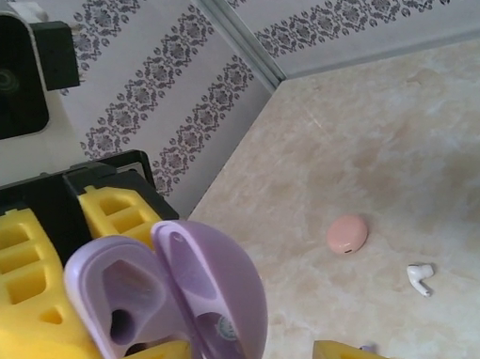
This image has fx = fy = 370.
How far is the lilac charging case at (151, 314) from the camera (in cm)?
8.9
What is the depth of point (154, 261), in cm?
9.4
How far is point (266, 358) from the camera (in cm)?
41.6
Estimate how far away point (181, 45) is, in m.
0.755
